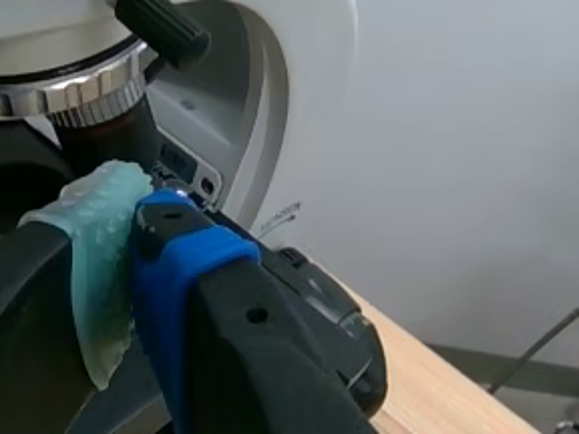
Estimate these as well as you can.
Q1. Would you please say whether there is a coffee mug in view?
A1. No, there isn't

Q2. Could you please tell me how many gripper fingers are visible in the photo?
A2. Two

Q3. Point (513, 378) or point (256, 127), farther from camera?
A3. Point (513, 378) is more distant.

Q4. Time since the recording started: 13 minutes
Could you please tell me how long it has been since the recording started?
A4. It has been 13 minutes since the recording started.

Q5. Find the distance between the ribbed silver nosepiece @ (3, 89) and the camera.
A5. 148 millimetres or so.

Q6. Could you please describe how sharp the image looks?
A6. Slightly soft and blurry

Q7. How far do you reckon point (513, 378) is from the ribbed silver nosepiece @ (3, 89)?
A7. I'd say 1545 millimetres.

